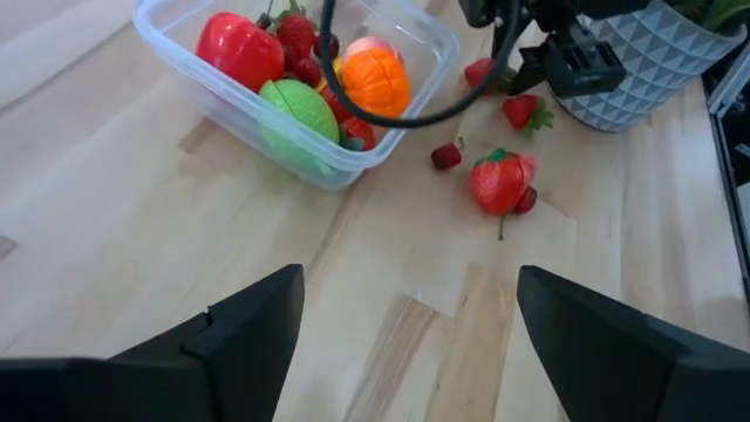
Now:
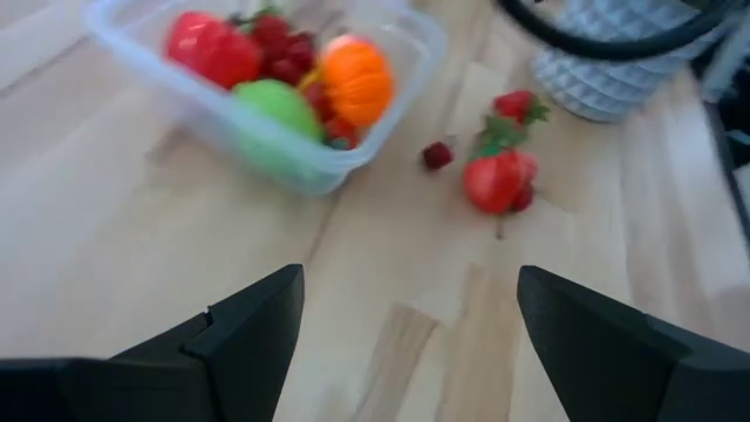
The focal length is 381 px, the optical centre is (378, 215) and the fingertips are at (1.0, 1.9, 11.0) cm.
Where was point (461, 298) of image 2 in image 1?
[461, 293]
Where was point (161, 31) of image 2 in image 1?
[195, 31]
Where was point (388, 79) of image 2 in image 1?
[405, 84]
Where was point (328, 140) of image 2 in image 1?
[345, 139]
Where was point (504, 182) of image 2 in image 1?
[508, 186]
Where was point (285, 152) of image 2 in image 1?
[304, 150]
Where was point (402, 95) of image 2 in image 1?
[417, 100]
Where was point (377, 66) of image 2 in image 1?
[396, 72]
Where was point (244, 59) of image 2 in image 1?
[269, 59]
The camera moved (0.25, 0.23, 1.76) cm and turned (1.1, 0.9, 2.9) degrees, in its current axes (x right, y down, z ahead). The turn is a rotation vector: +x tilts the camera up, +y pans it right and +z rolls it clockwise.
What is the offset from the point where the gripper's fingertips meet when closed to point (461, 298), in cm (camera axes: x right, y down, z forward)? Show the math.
In image 1: (461, 293)
Lens distortion: small
With the camera's turn undone = (461, 293) rotated by (-1.1, -0.9, -2.9) degrees = (459, 296)
Shift in x = 459 - 461 = -2 px, too small to triangulate
Depth by eye: about 25.2 cm
Right of the camera = (x - centre x) * depth / focal length = (461 - 378) * 25.2 / 381 = 5.5 cm
Down from the camera = (y - centre y) * depth / focal length = (298 - 215) * 25.2 / 381 = 5.5 cm
From the fingertips = (right, down, depth) - fingertips = (5.5, 5.5, 25.2) - (1.0, 1.9, 11.0) = (4.5, 3.6, 14.2) cm
Between the fingers? no
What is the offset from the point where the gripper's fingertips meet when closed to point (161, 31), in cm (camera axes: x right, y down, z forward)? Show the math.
In image 1: (195, 31)
Lens distortion: small
With the camera's turn undone = (195, 31) rotated by (-1.1, -0.9, -2.9) degrees = (180, 48)
Shift in x = 180 - 161 = 19 px
Pixels from centre = 180 - 378 = -198 px
Depth = (focal length * move right - pixels from centre * move ahead) / shift = (381 * 0.25 - (-198) * 1.76) / 19 = (95.25 - (-348.48)) / 19 = 443.73 / 19 = 23.4 cm
Right of the camera: about -13.6 cm
Down from the camera: about -11.4 cm
From the fingertips = (right, down, depth) - fingertips = (-13.6, -11.4, 23.4) - (1.0, 1.9, 11.0) = (-14.6, -13.3, 12.4) cm
Between the fingers? no
